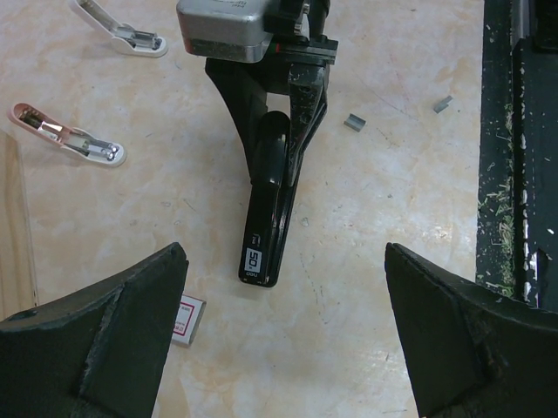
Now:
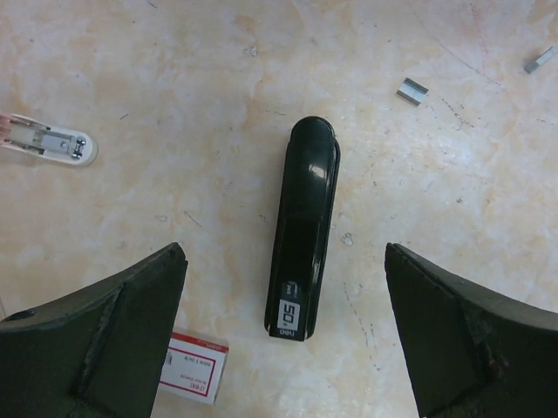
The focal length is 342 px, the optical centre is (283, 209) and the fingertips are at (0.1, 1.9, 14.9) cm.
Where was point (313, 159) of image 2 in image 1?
[275, 144]
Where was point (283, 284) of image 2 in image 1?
[249, 236]
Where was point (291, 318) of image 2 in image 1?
[255, 262]
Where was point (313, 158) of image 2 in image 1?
[275, 142]
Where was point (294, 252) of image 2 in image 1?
[259, 212]
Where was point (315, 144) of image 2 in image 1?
[276, 134]
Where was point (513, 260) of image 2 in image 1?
[432, 240]
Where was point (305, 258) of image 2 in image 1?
[267, 217]
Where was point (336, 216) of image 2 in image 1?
[296, 205]
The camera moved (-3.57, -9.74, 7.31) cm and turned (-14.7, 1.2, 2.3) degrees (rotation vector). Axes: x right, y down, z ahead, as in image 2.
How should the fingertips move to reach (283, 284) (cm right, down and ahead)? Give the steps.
In image 1: (249, 236)
Lens distortion: small
With the camera's turn undone = (249, 236) rotated by (14.7, -1.2, -2.3) degrees = (241, 149)
Shift in y = 149 - 284 = -135 px
Pixels from centre = 149 - 209 = -60 px
Depth = (focal length · move down - pixels from centre · move ahead) / shift = (342 · (-9.74) - (-60) · 7.31) / (-135) = (-3331.08 - (-438.6)) / (-135) = -2892.48 / (-135) = 21.4 cm
Right of the camera = (x - centre x) · depth / focal length = (283 - 283) · 21.4 / 342 = 0.0 cm
Down from the camera = (y - centre y) · depth / focal length = (284 - 209) · 21.4 / 342 = 4.7 cm
Offset = (right, down, depth) - fingertips = (0.0, 4.7, 21.4) - (0.1, 1.9, 14.9) = (-0.1, 2.8, 6.5) cm
If I closed now, would that point be between the fingertips? no
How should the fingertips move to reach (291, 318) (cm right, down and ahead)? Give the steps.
In image 1: (255, 262)
Lens distortion: small
With the camera's turn undone = (255, 262) rotated by (14.7, -1.2, -2.3) degrees = (248, 175)
Shift in y = 175 - 318 = -143 px
Pixels from centre = 175 - 209 = -34 px
Depth = (focal length · move down - pixels from centre · move ahead) / shift = (342 · (-9.74) - (-34) · 7.31) / (-143) = (-3331.08 - (-248.54)) / (-143) = -3082.54 / (-143) = 21.6 cm
Right of the camera = (x - centre x) · depth / focal length = (291 - 283) · 21.6 / 342 = 0.5 cm
Down from the camera = (y - centre y) · depth / focal length = (318 - 209) · 21.6 / 342 = 6.9 cm
Offset = (right, down, depth) - fingertips = (0.5, 6.9, 21.6) - (0.1, 1.9, 14.9) = (0.4, 5.0, 6.7) cm
If I closed now, would that point be between the fingertips? no
